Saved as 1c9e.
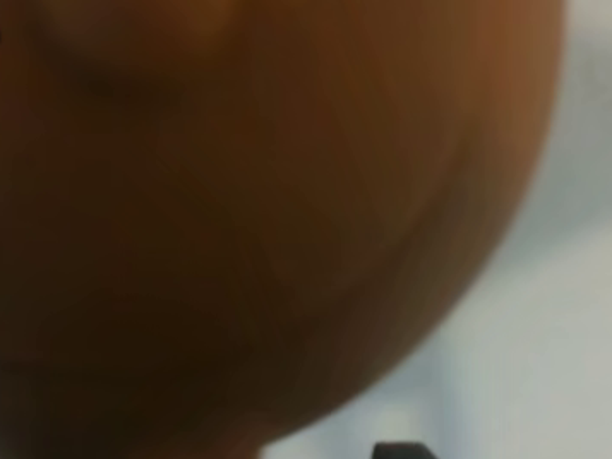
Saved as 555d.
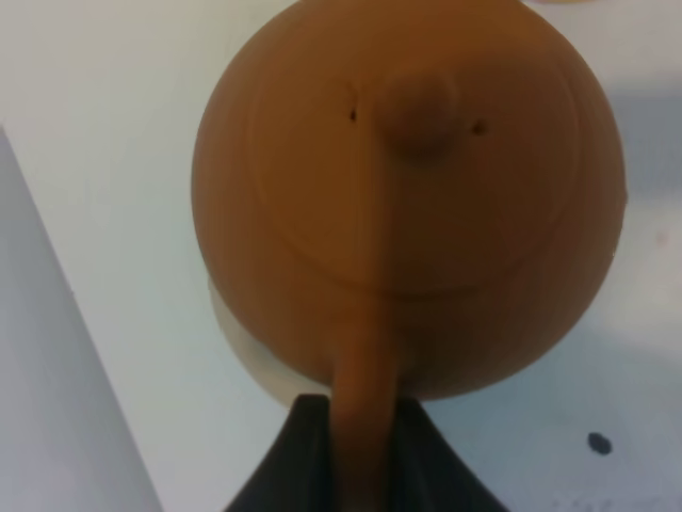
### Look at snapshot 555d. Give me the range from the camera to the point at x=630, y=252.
19.3 cm

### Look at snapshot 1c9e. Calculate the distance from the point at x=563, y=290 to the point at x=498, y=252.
1.2 cm

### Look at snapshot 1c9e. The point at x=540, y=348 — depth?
16.0 cm

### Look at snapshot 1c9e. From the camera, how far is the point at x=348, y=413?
15.4 cm

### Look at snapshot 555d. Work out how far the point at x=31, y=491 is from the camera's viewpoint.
41.0 cm

